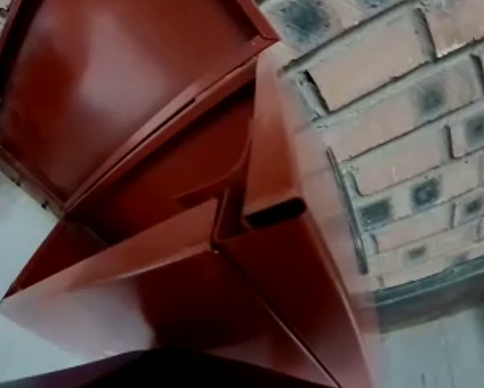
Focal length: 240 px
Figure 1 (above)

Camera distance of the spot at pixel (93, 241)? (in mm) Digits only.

320

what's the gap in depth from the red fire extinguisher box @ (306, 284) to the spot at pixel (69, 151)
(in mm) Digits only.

206

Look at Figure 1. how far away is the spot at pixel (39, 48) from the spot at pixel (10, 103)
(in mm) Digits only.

97

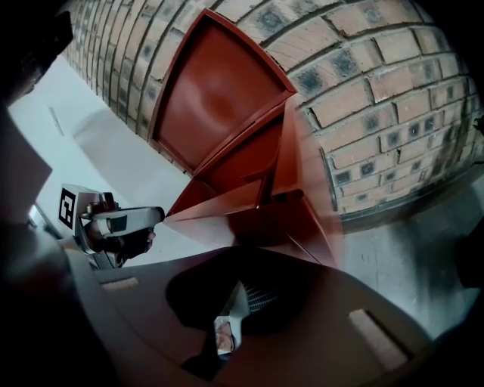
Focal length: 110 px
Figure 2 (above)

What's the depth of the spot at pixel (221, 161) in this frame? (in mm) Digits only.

280

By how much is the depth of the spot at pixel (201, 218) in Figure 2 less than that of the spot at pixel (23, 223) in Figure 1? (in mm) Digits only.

196

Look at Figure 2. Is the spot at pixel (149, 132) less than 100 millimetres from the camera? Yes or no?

No.

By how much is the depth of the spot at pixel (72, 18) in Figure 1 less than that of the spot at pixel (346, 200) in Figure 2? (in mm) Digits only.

145

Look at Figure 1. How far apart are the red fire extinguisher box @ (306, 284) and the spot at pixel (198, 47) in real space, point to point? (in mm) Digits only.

202

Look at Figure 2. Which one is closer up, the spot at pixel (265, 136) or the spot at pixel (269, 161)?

spot at pixel (265, 136)

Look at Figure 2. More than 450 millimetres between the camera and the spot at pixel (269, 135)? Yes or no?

No.

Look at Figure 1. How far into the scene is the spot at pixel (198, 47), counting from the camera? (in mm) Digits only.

187

